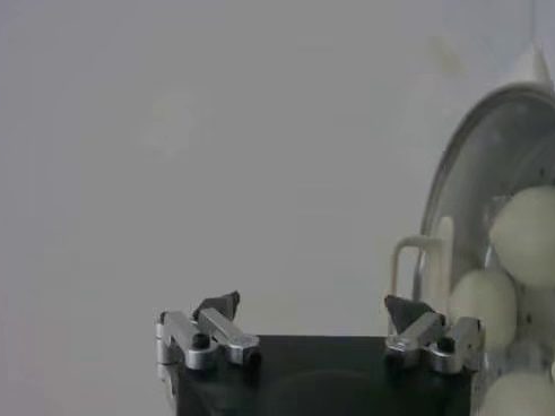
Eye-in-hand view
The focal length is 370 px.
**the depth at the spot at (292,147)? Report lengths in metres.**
Roughly 0.608 m.

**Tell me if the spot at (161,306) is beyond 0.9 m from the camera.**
No.

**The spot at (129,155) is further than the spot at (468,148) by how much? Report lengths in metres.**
Roughly 0.333 m.

